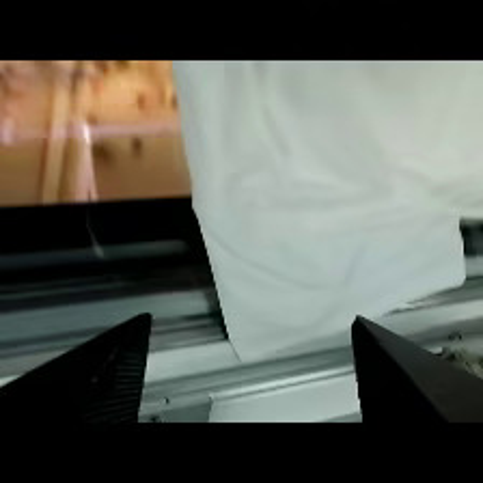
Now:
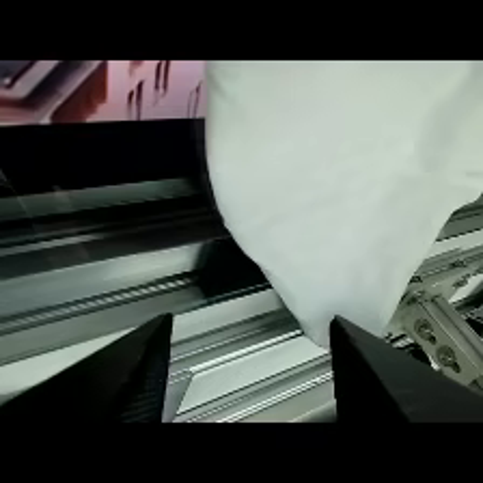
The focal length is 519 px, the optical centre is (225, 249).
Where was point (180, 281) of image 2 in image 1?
[195, 324]
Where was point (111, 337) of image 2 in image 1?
hidden
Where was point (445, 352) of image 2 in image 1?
out of view
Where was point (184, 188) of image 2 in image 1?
[183, 245]
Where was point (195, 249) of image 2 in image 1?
[203, 296]
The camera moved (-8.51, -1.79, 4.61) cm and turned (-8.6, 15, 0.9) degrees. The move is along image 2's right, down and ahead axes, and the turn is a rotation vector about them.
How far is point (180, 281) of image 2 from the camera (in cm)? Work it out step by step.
Match in image 1: (195, 324)
Lens distortion: small
Corrected for the turn = (195, 324) rotated by (8.6, -15, -0.9) degrees = (55, 249)
Parallax in x = 55 - 180 = -125 px
Pixels from centre = 55 - 225 = -170 px
Depth = (focal length * move right - pixels from centre * move ahead) / parallax = (519 * (-8.51) - (-170) * 4.61) / (-125) = (-4416.69 - (-783.7)) / (-125) = -3632.99 / (-125) = 29.1 cm
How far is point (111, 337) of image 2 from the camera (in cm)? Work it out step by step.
Match in image 1: hidden, so can't triangulate
Depth by eye: about 28.9 cm
